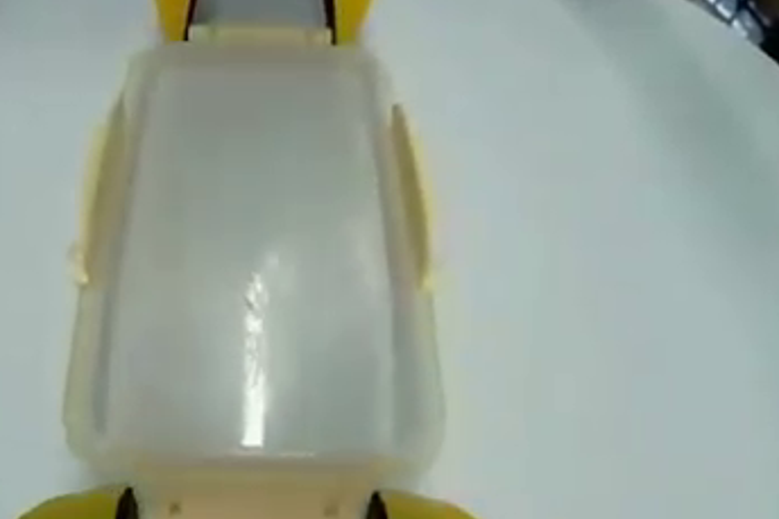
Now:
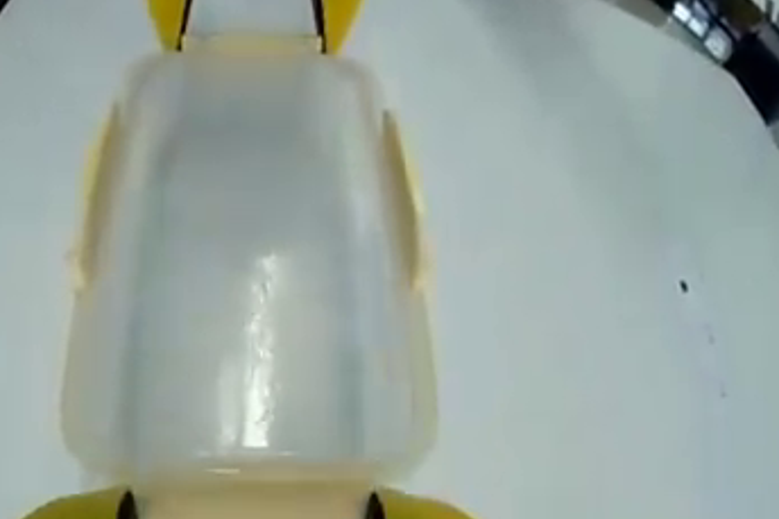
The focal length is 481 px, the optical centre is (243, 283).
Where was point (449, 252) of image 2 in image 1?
out of view
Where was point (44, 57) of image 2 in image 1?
out of view
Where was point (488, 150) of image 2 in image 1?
[644, 317]
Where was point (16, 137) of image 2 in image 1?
out of view
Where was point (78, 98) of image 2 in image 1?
out of view
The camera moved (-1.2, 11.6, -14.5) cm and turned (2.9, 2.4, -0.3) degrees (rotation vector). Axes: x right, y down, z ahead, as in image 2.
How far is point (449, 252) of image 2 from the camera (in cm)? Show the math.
In image 1: out of view, so can't triangulate
Depth ≈ 25.8 cm
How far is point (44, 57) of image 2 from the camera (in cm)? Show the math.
In image 1: out of view, so can't triangulate
Depth ≈ 32.6 cm
